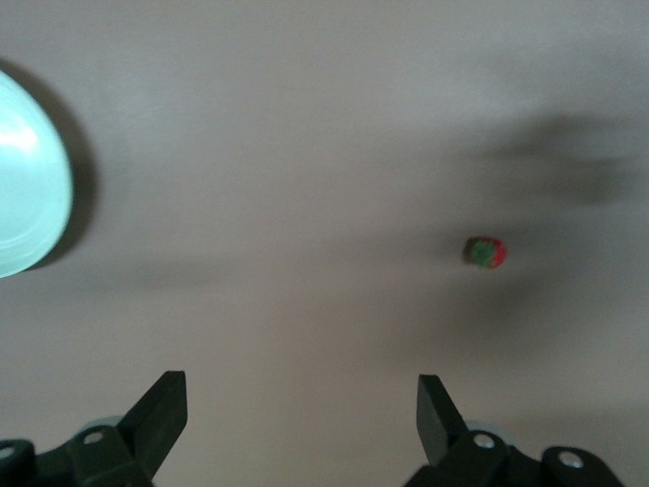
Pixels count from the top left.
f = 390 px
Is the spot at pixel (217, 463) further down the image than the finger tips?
Yes

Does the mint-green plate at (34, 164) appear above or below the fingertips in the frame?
Above

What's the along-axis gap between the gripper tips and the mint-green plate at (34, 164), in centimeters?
19.5 cm

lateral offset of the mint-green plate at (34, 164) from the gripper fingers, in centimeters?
Left by 25.2 cm

